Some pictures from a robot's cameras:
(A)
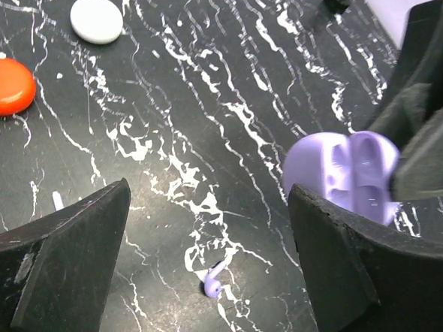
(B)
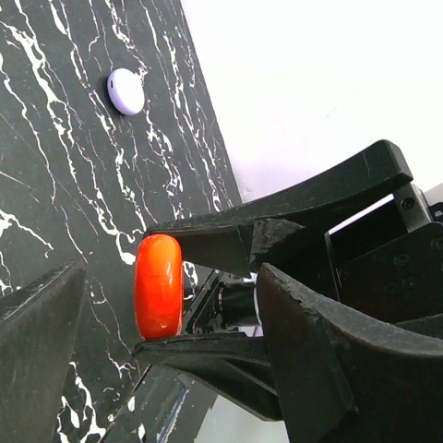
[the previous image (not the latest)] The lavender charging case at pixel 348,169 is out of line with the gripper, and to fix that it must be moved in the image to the left.
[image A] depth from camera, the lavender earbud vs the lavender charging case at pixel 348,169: farther
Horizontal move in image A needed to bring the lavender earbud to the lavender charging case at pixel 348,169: right.
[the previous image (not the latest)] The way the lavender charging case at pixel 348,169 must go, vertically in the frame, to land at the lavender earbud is down.
